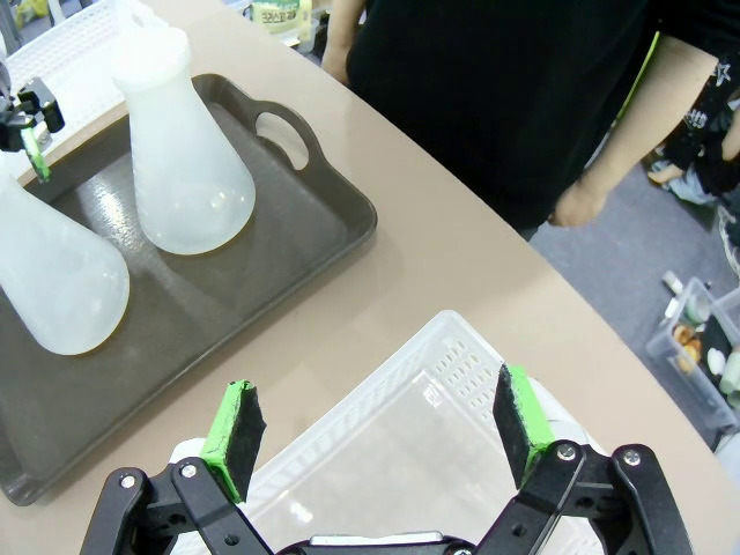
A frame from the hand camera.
(1) Length of the straight line joining the basket near (405,452) and the tray near (335,220), in cm? Use a full sentence.
Solution: As the crow flies, the basket near (405,452) to the tray near (335,220) is 19.7cm.
(2) Length of the straight line joining the spot at pixel (246,199) and the spot at pixel (205,337), in cm? Use a full sentence.
Solution: As the crow flies, the spot at pixel (246,199) to the spot at pixel (205,337) is 11.5cm.
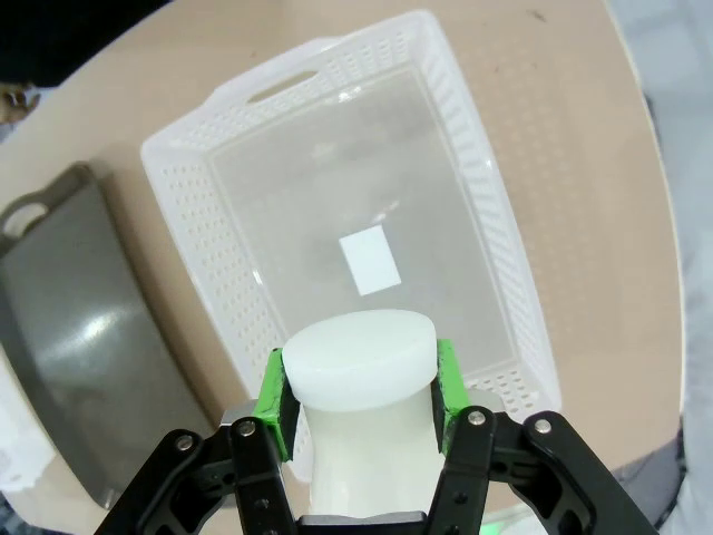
(3) Length of the straight line joining the spot at pixel (50,405) and the small white label near (369,260), in cm? Use a full sentence.
Solution: As the crow flies, the spot at pixel (50,405) to the small white label near (369,260) is 46.0cm.
(4) Length of the straight line joining the spot at pixel (223,447) and the spot at pixel (539,78), in cm? Use a full sentence.
Solution: As the crow flies, the spot at pixel (223,447) to the spot at pixel (539,78) is 32.3cm.
